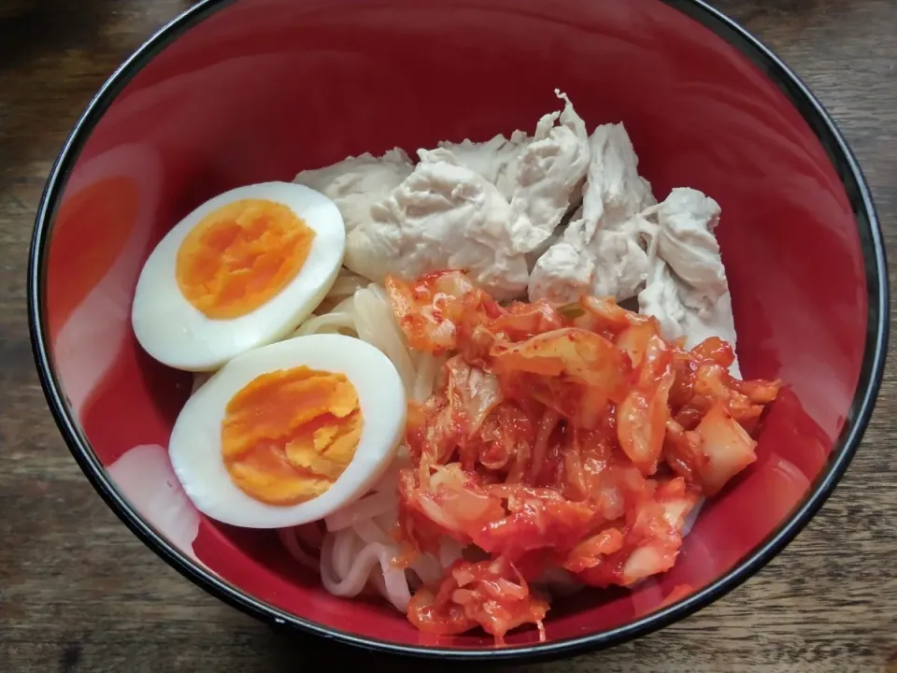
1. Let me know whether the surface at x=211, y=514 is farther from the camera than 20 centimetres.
Yes.
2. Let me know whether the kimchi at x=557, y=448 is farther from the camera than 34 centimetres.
No.
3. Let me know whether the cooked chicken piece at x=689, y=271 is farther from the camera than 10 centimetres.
Yes.
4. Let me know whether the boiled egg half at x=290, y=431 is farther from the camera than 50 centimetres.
No.
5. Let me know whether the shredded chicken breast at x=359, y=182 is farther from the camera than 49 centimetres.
No.
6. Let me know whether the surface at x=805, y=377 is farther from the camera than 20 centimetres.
Yes.
